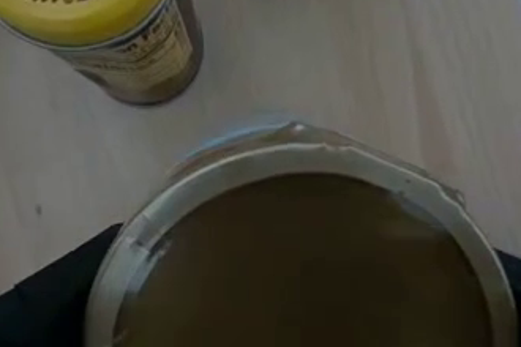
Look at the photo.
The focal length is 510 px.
How far are you from the tan-lidded jar located at x=303, y=308? Measure from the fingertips. I need it in cm. Leave out the unit.
3.8
